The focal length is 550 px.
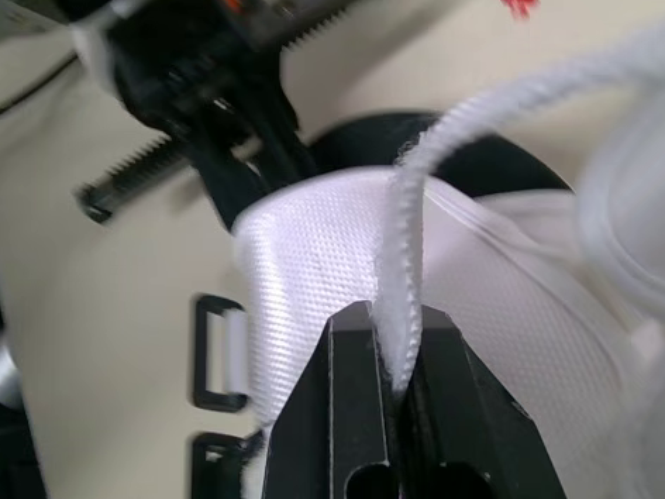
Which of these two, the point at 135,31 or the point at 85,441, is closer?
the point at 135,31

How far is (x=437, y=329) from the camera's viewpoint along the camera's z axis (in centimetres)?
7.8

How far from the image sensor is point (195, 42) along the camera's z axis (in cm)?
15.1

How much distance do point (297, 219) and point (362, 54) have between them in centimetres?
11.2

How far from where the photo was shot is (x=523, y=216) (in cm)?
14.1

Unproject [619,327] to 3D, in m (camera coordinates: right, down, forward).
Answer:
(0.064, 0.018, 0.121)

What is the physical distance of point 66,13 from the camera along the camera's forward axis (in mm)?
137

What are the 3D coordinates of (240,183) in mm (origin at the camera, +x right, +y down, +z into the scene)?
(-27, -19, 164)

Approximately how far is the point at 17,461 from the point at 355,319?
1.061 ft

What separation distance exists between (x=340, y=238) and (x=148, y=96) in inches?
2.69

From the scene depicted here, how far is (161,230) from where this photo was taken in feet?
0.754

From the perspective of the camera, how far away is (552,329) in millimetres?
120

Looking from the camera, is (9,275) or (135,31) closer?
(135,31)

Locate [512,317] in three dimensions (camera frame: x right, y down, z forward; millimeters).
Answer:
(40, 15, 122)

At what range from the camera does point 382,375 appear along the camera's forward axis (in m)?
0.071

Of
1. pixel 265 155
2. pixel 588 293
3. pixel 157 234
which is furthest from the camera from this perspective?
pixel 157 234

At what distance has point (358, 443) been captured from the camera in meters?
0.062

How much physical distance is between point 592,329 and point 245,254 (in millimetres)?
82

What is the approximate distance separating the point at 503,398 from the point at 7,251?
27.2cm

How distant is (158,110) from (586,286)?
121 millimetres

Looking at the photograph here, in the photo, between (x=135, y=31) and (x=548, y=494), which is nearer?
(x=548, y=494)

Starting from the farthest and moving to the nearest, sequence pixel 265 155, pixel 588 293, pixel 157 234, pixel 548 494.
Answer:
pixel 157 234 → pixel 265 155 → pixel 588 293 → pixel 548 494

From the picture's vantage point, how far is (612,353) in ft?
0.384
